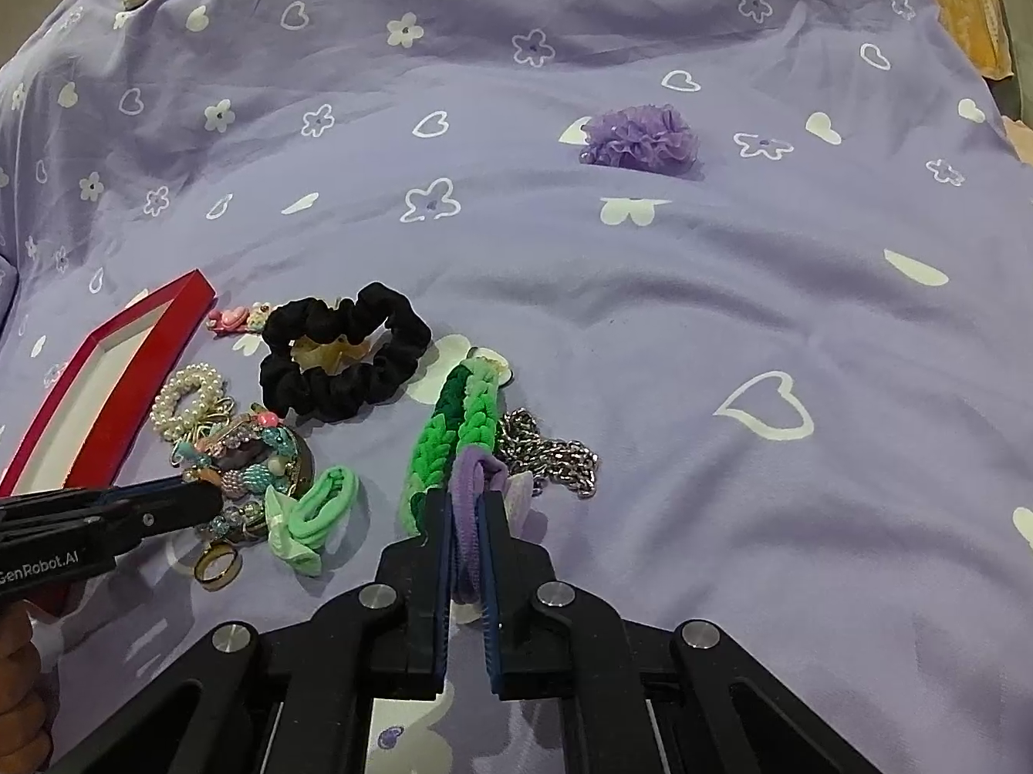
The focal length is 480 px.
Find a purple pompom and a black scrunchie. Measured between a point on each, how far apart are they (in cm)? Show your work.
Purple pompom: pixel (647, 138), depth ~ 25.3 cm
Black scrunchie: pixel (334, 398), depth ~ 20.6 cm
Gap in the image plane ~ 23.6 cm
Depth gap = 25.3 - 20.6 = 4.7 cm
Distance = sqrt(gap in the image plane**2 + depth gap**2) = sqrt(23.6**2 + 4.7**2) = 24.1 cm
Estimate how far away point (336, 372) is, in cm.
21.9
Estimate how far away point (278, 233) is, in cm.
36.3
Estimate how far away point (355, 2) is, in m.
0.40
